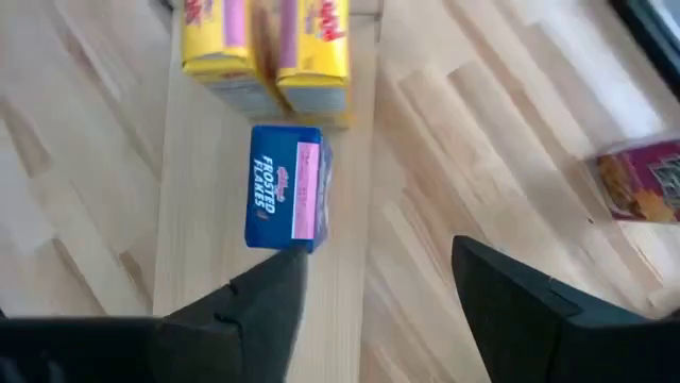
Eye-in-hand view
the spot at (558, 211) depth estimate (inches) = 14
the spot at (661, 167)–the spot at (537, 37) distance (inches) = 7
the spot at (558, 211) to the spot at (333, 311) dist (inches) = 10
